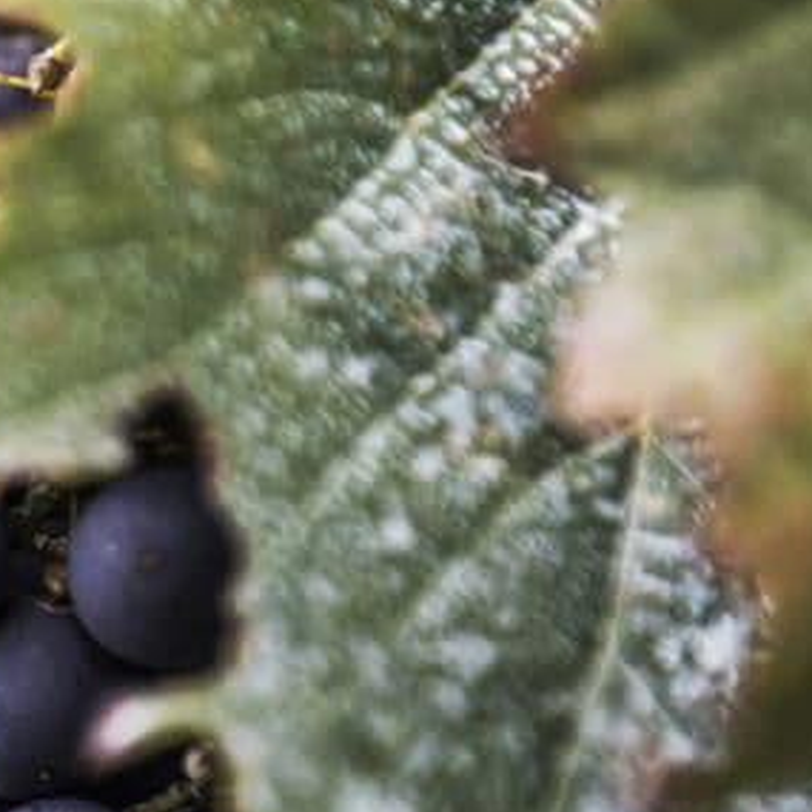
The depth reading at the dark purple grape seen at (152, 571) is 24.8 cm.
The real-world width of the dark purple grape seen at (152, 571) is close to 1.3 cm.
